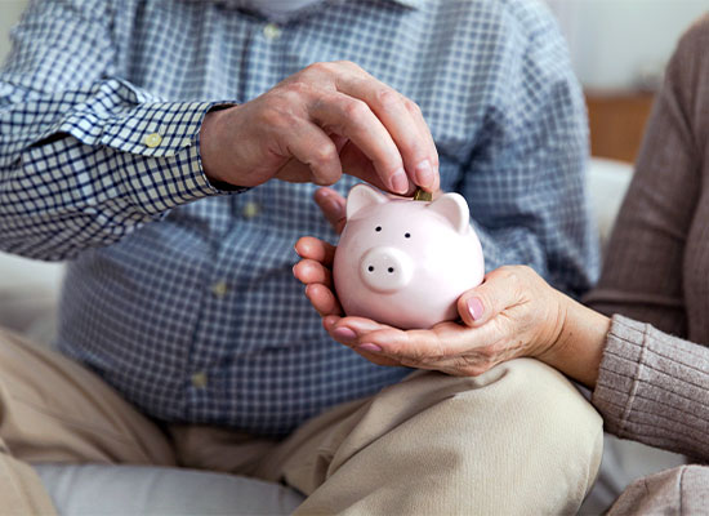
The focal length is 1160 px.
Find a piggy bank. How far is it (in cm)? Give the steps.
Position in the image: (405, 258)
Edge pixels: (334, 261), (482, 258)
Size in the image = √((482 - 334)² + (261 - 258)²) = 148 px
Actual size ≈ 9.3 cm
Depth = focal length · actual size / size in the image = 1160 · 9.3 / 148 = 72.9 cm
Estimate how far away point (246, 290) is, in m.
0.960
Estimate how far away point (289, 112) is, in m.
0.736
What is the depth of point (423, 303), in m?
0.722
